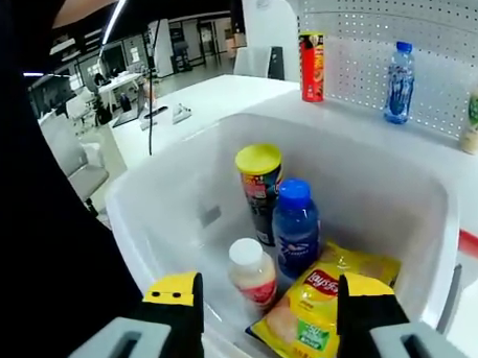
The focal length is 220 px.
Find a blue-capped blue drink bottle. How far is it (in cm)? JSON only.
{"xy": [294, 227], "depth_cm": 28.0}
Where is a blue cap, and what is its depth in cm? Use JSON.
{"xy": [404, 47], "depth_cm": 38.4}
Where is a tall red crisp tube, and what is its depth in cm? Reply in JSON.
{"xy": [311, 65], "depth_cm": 56.3}
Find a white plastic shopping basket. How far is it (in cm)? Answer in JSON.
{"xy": [153, 232], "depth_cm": 32.9}
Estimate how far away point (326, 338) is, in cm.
19.4
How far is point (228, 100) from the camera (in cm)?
122.8
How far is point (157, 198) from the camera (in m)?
0.339
